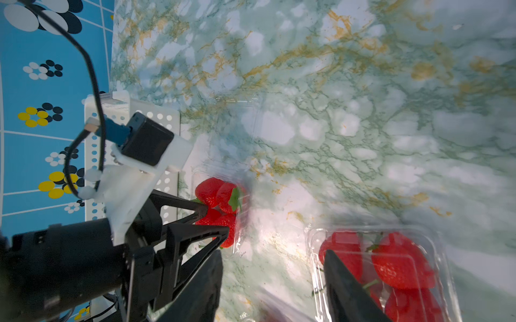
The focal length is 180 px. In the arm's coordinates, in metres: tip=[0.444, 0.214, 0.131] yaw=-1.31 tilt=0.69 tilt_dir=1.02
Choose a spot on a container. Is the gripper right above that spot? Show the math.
Container: at (439, 310)
Spot straight below the gripper: (322, 209)
Error right in the image ≈ 0.091 m
Error up in the image ≈ -0.054 m
Image right, in the arm's axes = (cos(yaw), sin(yaw)) = (cos(-1.31), sin(-1.31)) = (0.258, -0.966)
Image up, in the arm's axes = (-sin(yaw), cos(yaw)) = (0.966, 0.258)
Move = error right × image right + error up × image up = 0.091 × (0.258, -0.966) + (-0.054) × (0.966, 0.258) = (-0.029, -0.102) m
New position = tip + move = (0.444, 0.214) + (-0.029, -0.102) = (0.415, 0.112) m
Length of the move = √((-0.029)² + (-0.102)²) = 0.106 m
Lined up (within 0.02 m)? 0.106 ≥ 0.02, so no
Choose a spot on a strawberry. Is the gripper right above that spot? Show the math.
Strawberry: at (402, 266)
Spot straight below the gripper: (322, 209)
Error right in the image ≈ 0.067 m
Error up in the image ≈ -0.025 m
Image right, in the arm's axes = (cos(yaw), sin(yaw)) = (cos(-1.31), sin(-1.31)) = (0.258, -0.966)
Image up, in the arm's axes = (-sin(yaw), cos(yaw)) = (0.966, 0.258)
Move = error right × image right + error up × image up = 0.067 × (0.258, -0.966) + (-0.025) × (0.966, 0.258) = (-0.007, -0.071) m
New position = tip + move = (0.444, 0.214) + (-0.007, -0.071) = (0.437, 0.143) m
Length of the move = √((-0.007)² + (-0.071)²) = 0.071 m
Lined up (within 0.02 m)? 0.071 ≥ 0.02, so no
